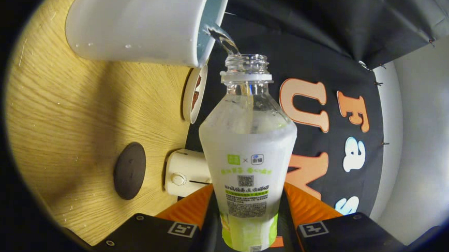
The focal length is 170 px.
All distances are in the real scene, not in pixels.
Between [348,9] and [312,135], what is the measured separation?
79.5 centimetres

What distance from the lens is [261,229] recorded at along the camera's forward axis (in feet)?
0.350

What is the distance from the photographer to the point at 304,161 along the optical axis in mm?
655

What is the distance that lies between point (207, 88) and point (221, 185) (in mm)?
639

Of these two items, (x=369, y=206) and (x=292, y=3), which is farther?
(x=369, y=206)

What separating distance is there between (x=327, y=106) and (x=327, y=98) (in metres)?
0.059

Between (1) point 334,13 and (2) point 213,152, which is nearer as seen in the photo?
(2) point 213,152

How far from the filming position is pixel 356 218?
0.186ft

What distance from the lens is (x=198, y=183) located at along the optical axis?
346mm

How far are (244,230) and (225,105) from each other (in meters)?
0.108

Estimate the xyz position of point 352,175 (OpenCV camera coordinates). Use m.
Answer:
(0.675, 0.335, 0.698)

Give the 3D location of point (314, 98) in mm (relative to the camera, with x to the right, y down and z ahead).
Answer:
(444, -151, 750)

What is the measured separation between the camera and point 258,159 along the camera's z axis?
0.264 ft

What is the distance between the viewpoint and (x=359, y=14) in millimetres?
475

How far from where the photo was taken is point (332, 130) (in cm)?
72.5

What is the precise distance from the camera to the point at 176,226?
0.073 m

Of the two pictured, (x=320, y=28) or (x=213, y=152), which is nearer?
(x=213, y=152)
